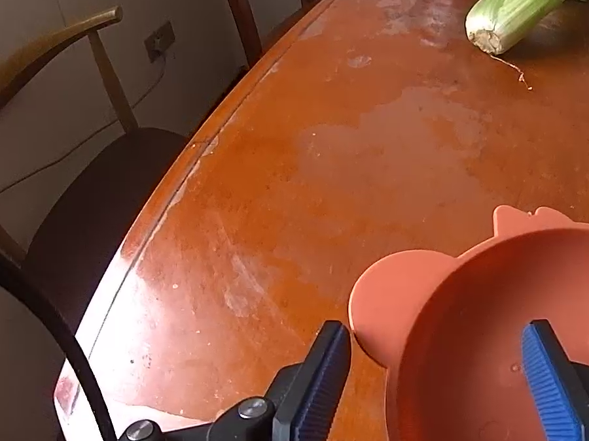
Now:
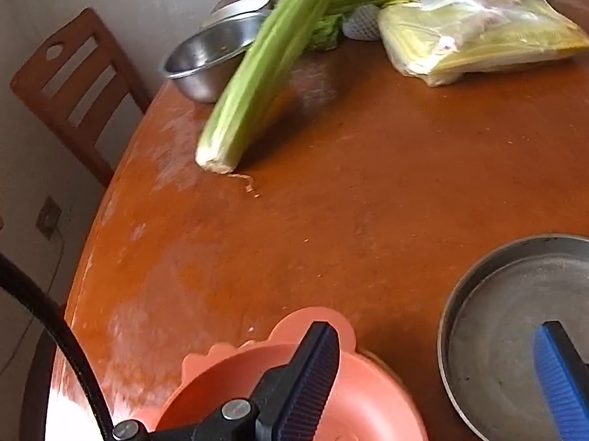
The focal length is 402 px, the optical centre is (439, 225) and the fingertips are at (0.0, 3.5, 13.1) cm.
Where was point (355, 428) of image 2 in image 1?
out of view
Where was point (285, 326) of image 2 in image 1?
out of view
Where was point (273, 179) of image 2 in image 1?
[547, 83]
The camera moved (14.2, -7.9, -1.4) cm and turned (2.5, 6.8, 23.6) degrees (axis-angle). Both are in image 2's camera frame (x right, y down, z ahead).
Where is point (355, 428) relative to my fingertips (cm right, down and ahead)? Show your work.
In image 1: out of view, so can't triangulate
Depth ≈ 18.5 cm
Right of the camera ≈ -4.4 cm
Down from the camera ≈ 10.4 cm
Offset = (right, down, depth) - fingertips = (-4.4, 10.4, 18.5) - (0.0, 3.5, 13.1) = (-4.4, 6.9, 5.4) cm
Between the fingers? no
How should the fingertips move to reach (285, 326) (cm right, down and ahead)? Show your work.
In image 1: out of view, so can't triangulate
Depth ≈ 19.8 cm
Right of the camera ≈ -8.2 cm
Down from the camera ≈ 5.4 cm
Offset = (right, down, depth) - fingertips = (-8.2, 5.4, 19.8) - (0.0, 3.5, 13.1) = (-8.2, 1.9, 6.7) cm
Between the fingers? no
